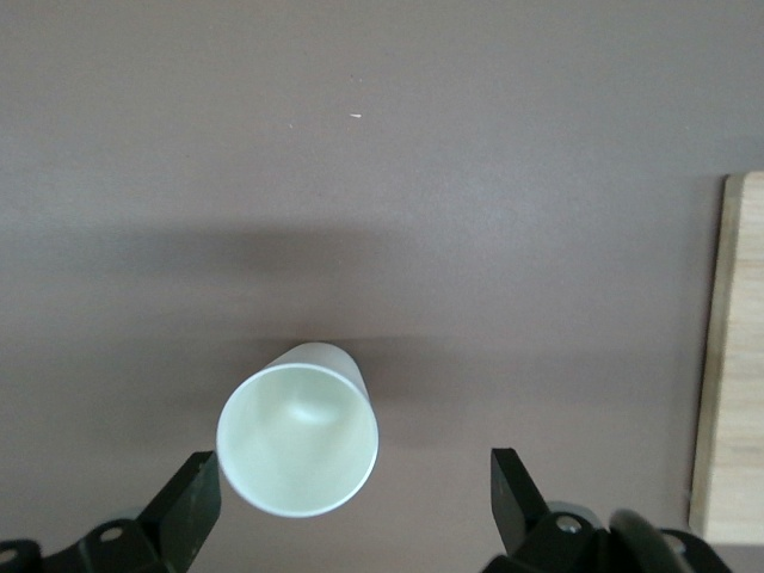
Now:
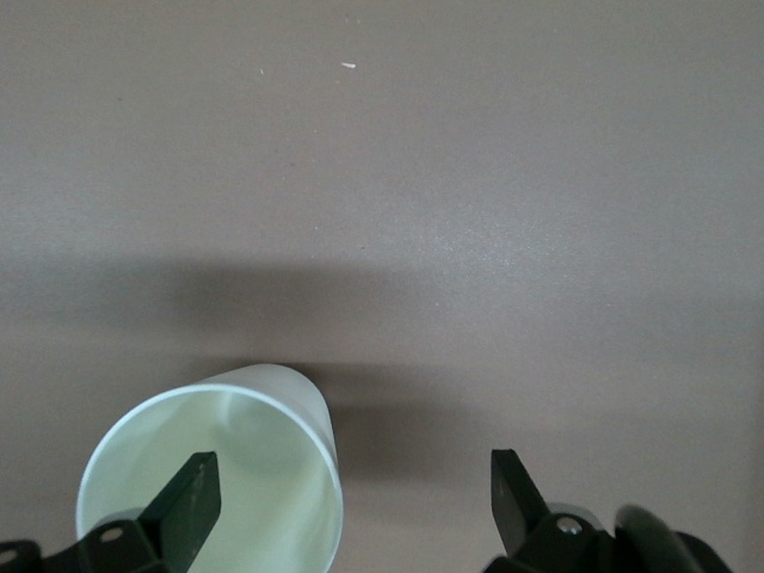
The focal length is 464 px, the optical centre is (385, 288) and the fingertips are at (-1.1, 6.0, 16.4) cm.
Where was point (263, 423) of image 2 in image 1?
[315, 385]
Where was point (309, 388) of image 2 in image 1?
[347, 358]
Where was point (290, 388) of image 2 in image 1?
[333, 358]
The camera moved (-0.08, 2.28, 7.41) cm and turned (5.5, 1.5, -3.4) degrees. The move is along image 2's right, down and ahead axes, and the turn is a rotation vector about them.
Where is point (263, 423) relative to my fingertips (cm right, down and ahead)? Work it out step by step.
Same point in image 1: (315, 385)
Lens distortion: small
Corrected for the turn = (315, 385) rotated by (-5.5, -1.5, 3.4) degrees = (293, 428)
Disparity in x = 293 - 263 = 30 px
Pixels from centre = 293 - 385 = -92 px
Depth = (focal length * move right - pixels from centre * move ahead) / disparity = (464 * (-0.08) - (-92) * 7.41) / 30 = (-37.12 - (-681.72)) / 30 = 644.6 / 30 = 21.5 cm
Right of the camera = (x - centre x) * depth / focal length = (263 - 385) * 21.5 / 464 = -5.7 cm
Down from the camera = (y - centre y) * depth / focal length = (423 - 288) * 21.5 / 464 = 6.3 cm
Offset = (right, down, depth) - fingertips = (-5.7, 6.3, 21.5) - (-1.1, 6.0, 16.4) = (-4.6, 0.3, 5.1) cm
Is that point where the fingertips would close? no
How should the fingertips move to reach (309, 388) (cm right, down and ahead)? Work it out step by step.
Same point in image 1: (347, 358)
Lens distortion: small
Corrected for the turn = (347, 358) rotated by (-5.5, -1.5, 3.4) degrees = (328, 402)
Disparity in x = 328 - 309 = 19 px
Pixels from centre = 328 - 385 = -57 px
Depth = (focal length * move right - pixels from centre * move ahead) / disparity = (464 * (-0.08) - (-57) * 7.41) / 19 = (-37.12 - (-422.37)) / 19 = 385.25 / 19 = 20.3 cm
Right of the camera = (x - centre x) * depth / focal length = (309 - 385) * 20.3 / 464 = -3.3 cm
Down from the camera = (y - centre y) * depth / focal length = (388 - 288) * 20.3 / 464 = 4.4 cm
Offset = (right, down, depth) - fingertips = (-3.3, 4.4, 20.3) - (-1.1, 6.0, 16.4) = (-2.2, -1.6, 3.9) cm
Is that point where the fingertips would close? no
